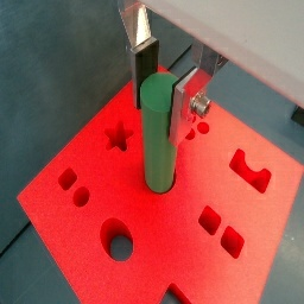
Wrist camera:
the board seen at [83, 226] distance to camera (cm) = 19
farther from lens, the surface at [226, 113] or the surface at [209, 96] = surface at [209, 96]
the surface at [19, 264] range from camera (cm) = 22
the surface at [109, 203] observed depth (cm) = 20
